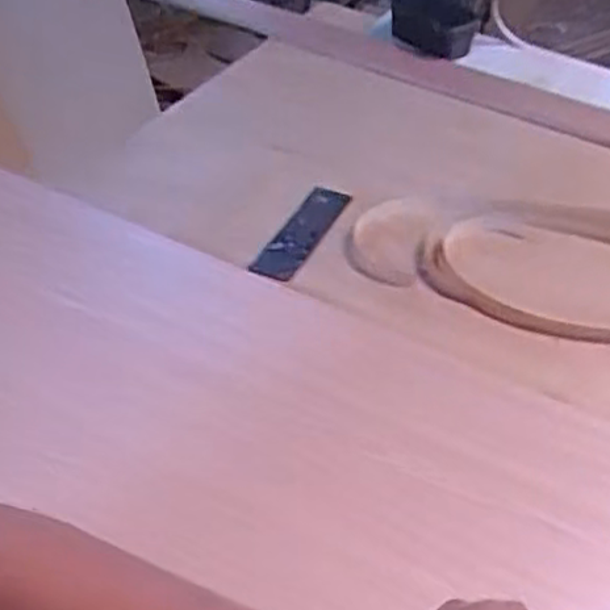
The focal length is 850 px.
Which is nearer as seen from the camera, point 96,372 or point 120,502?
point 120,502

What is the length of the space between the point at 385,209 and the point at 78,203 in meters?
0.376

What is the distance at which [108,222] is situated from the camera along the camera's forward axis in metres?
1.013

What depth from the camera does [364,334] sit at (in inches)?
35.68

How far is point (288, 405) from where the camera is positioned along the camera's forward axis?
2.658 ft

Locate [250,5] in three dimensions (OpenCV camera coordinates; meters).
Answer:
(-0.092, -0.504, 1.470)

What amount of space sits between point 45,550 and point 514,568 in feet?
1.346

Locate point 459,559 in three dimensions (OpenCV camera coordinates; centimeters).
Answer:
(12.5, 20.6, 68.1)

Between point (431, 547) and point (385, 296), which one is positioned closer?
point (431, 547)

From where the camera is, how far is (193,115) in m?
1.192

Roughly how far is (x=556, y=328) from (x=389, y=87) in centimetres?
55.0

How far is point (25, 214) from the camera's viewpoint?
1.021 meters

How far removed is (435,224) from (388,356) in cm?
24.1

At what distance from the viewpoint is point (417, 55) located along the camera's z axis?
1.417 meters

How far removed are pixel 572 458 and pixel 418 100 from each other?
2.125 feet

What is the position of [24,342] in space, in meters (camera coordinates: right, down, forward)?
(-0.288, 0.039, 0.876)

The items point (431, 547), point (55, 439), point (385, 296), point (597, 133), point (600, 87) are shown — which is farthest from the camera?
point (600, 87)

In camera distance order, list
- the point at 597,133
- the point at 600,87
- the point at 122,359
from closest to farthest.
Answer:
1. the point at 122,359
2. the point at 597,133
3. the point at 600,87

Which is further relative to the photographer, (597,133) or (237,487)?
(597,133)

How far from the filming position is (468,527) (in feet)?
2.306

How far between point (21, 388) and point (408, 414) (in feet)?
1.242

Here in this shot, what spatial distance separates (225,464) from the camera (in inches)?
29.70

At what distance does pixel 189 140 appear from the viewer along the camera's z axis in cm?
115.1
